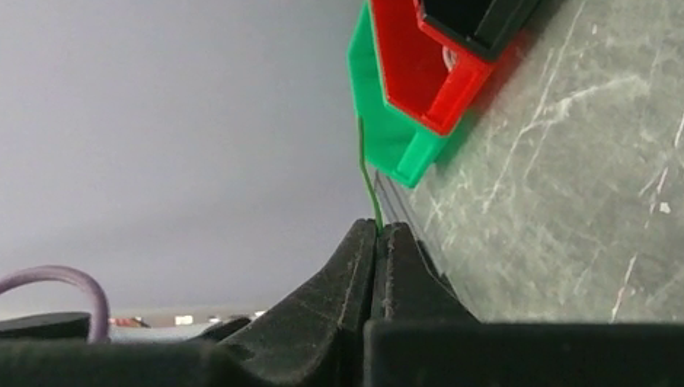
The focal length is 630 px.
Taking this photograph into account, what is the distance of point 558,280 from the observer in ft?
1.504

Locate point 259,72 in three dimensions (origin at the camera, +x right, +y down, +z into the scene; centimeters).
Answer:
(-10.4, -15.7, 81.9)

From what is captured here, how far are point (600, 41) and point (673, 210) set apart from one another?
0.123 meters

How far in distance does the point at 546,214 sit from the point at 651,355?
1.507 ft

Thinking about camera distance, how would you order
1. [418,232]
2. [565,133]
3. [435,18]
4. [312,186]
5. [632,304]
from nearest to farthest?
[632,304] → [565,133] → [435,18] → [418,232] → [312,186]

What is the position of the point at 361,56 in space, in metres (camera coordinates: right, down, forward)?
(0.024, -0.162, 0.736)

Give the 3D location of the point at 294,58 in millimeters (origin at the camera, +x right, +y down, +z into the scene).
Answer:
(-59, -174, 817)

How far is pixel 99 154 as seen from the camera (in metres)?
0.843

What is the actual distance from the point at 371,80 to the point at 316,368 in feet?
2.299

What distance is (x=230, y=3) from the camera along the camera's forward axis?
2.515ft

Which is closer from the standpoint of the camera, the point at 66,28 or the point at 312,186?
the point at 66,28

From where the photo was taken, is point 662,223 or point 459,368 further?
point 662,223

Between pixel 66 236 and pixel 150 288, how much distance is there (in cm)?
14.3

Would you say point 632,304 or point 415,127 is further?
point 415,127

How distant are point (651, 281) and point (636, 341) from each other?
1.193 ft

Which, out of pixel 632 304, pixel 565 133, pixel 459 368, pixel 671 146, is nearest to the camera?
pixel 459 368

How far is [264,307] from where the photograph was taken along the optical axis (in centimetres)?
103.0

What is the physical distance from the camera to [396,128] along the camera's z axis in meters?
0.718

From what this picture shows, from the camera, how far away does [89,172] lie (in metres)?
0.853

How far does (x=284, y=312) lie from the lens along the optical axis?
93mm

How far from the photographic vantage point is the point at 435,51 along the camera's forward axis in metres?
0.618

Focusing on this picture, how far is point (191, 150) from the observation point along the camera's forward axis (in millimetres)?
863

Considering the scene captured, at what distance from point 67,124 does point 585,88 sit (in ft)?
2.116
